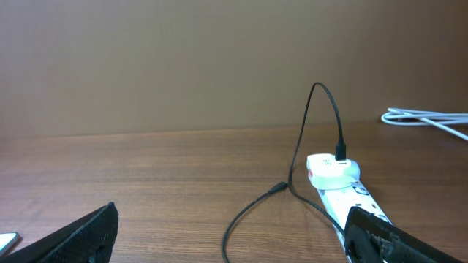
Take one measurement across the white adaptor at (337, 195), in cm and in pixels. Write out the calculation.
True span ≈ 6.5 cm
Opposite edges: (323, 204), (360, 183)
Span in the image = √((360 - 323)² + (204 - 183)²) = 43 px
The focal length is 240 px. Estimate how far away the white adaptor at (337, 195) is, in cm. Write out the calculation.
Distance from the camera = focal length × true span / span in the image = 240 × 6.5 / 43 = 36.3 cm
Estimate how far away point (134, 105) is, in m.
0.64
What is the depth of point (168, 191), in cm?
42.0
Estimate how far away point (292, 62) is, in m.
0.56
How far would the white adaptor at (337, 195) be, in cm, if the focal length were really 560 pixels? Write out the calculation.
Distance from the camera = focal length × true span / span in the image = 560 × 6.5 / 43 = 84.7 cm
